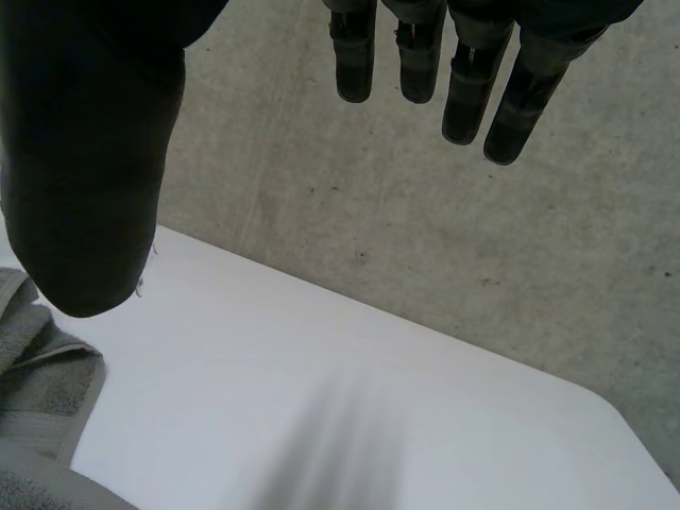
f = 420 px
Q: If I drew a straight line from the spot at [223, 267] to the spot at [115, 321], how long would it be (mm)? No need to be exact. Digits only.
A: 236
Q: distance camera the spot at [264, 344]
Answer in mm. No need to be exact. Digits only.
A: 498
Q: Find the distance between the spot at [305, 278] and the camera. Answer in mm. No need to be exact. Digits only.
A: 728
Q: If I'm looking through this camera, how far away is the spot at [115, 321] (mm)? No need to be exact. Digits only.
A: 449
Q: Does the camera see the spot at [459, 86] from a shorter distance than the spot at [223, 267]?
A: Yes.
Q: What's the range from the camera to the spot at [278, 95] (mm)? No need to be exact. Digits only.
A: 673
Q: Compute the depth of the spot at [541, 394] in camera coordinates. Answer in mm. No need to be exact. Digits only.
A: 595
Q: I need the actual distance from the spot at [541, 394] to the spot at [305, 278], not the on-screen one. Answer in mm. No need to be exact. Digits only.
A: 404
